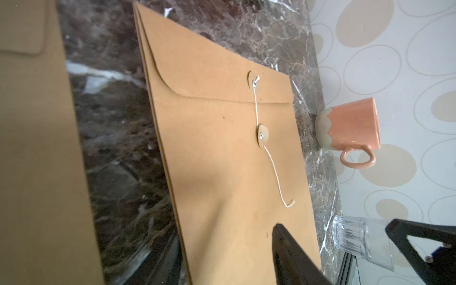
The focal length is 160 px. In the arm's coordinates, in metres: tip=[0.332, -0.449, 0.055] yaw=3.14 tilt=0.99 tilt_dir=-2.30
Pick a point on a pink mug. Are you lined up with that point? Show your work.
Pink mug: pixel (353, 123)
Where the gripper would land if lowered vertically: (204, 225)
Gap right in the image ≈ 0.282 m
Gap up in the image ≈ 0.116 m
Image right, in the arm's axes = (cos(yaw), sin(yaw)) = (cos(3.14), sin(3.14)) = (-1.000, 0.002)
Image up, in the arm's axes = (-sin(yaw), cos(yaw)) = (-0.002, -1.000)
Move = gap right × image right + gap up × image up = 0.282 × (-1.000, 0.002) + 0.116 × (-0.002, -1.000) = (-0.282, -0.115) m
Goal = tip + move = (0.332, -0.449) + (-0.282, -0.115) = (0.050, -0.564) m
Distance to move = √((-0.282)² + (-0.115)²) = 0.305 m
Lined up (within 0.02 m)? 0.305 ≥ 0.02, so no
